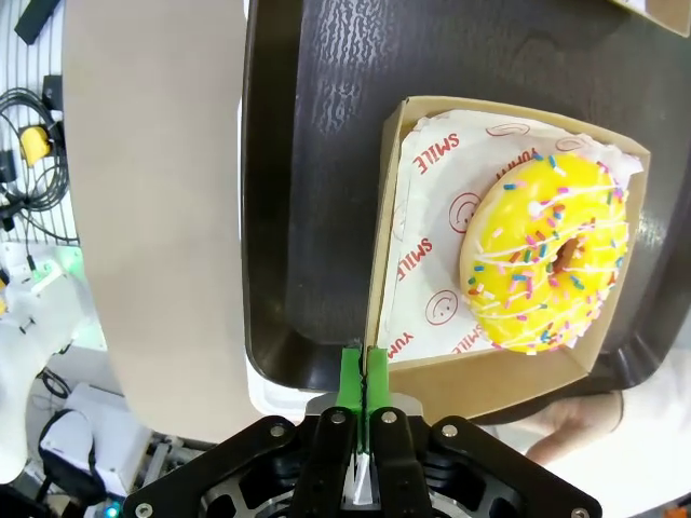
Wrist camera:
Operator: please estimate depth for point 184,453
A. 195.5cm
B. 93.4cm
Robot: A
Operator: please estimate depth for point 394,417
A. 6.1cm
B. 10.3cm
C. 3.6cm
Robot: B
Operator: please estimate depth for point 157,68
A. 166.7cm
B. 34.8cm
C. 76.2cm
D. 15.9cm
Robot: B
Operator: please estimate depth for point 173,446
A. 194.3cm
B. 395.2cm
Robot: A
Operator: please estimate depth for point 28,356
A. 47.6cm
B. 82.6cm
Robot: A
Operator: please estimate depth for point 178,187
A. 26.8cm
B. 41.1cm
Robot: B
